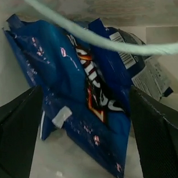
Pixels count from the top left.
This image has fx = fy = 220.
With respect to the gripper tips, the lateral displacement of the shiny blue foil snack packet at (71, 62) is 0.013 metres to the left.
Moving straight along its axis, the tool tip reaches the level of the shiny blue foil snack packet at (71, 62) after 0.043 metres.
